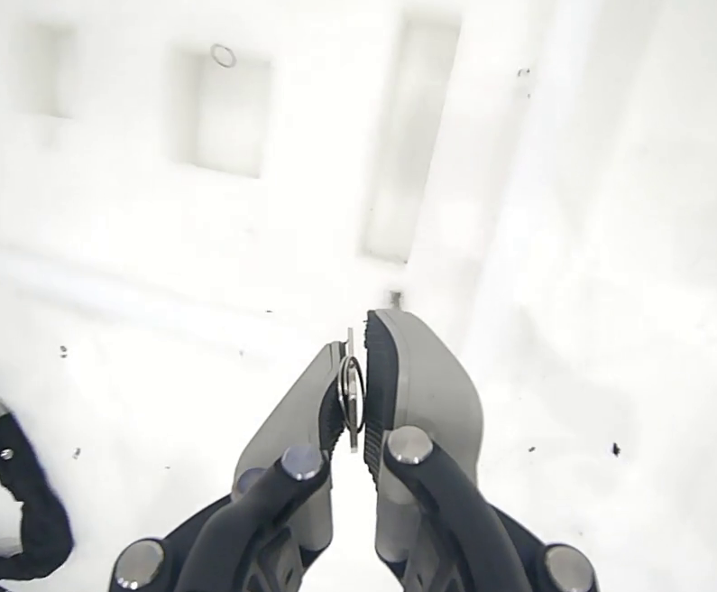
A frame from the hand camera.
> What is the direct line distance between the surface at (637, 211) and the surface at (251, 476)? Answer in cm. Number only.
19.5
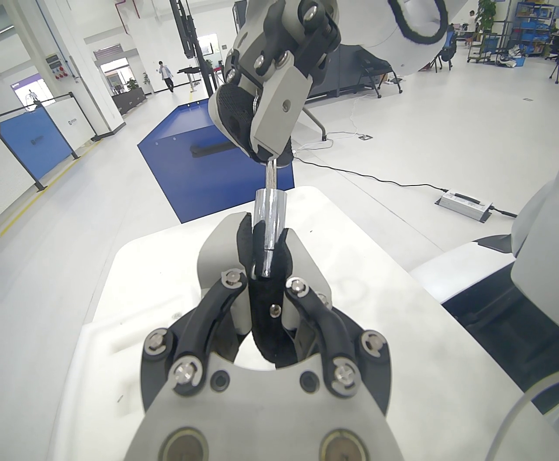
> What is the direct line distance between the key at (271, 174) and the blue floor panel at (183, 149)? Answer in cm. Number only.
52.7
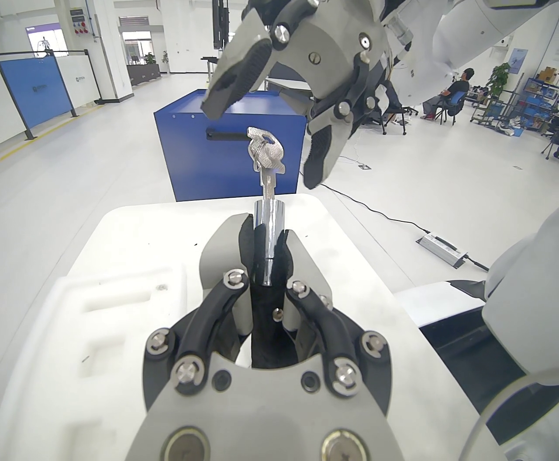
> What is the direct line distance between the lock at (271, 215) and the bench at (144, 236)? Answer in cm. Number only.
45.7
